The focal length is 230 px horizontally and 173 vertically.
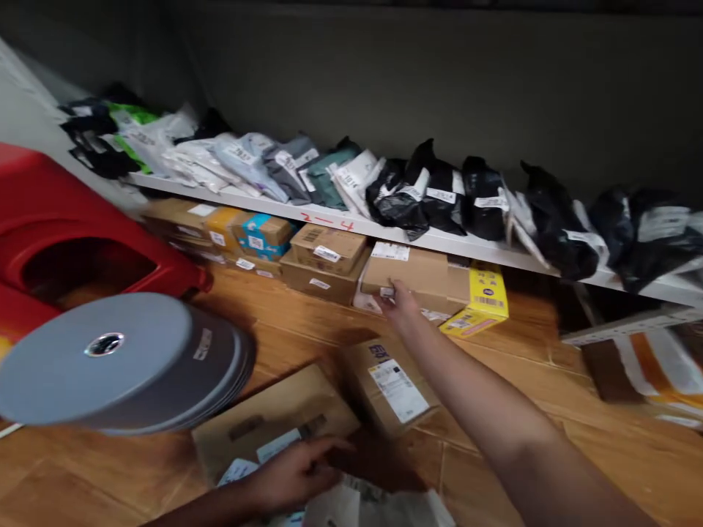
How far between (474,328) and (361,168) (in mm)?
597

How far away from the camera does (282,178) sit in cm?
47.7

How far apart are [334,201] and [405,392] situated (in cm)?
56.8

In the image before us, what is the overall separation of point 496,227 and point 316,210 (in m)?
0.38

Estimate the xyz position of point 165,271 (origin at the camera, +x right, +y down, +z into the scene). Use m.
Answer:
(-0.478, 0.026, 0.571)

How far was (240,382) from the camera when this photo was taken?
513 mm

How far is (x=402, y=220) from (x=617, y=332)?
710 millimetres

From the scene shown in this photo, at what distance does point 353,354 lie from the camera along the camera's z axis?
1.738 feet

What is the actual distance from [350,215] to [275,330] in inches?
18.49

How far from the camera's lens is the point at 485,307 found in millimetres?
542

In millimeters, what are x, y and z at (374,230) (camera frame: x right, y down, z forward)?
(51, -99, 521)

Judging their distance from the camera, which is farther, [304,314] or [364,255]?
[304,314]

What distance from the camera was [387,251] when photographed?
0.55m

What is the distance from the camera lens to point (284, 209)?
21.86 inches

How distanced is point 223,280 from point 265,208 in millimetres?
414

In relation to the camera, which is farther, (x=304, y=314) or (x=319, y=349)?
(x=304, y=314)

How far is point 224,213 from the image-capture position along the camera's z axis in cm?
60.5

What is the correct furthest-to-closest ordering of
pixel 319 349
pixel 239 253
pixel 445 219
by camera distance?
pixel 239 253, pixel 319 349, pixel 445 219

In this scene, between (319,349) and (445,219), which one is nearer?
(445,219)

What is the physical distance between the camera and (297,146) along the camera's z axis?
483mm

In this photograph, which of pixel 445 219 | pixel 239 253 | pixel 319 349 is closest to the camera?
pixel 445 219

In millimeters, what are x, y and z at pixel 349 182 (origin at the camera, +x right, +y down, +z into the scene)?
(-5, -220, 465)

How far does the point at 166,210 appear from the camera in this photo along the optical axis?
660mm
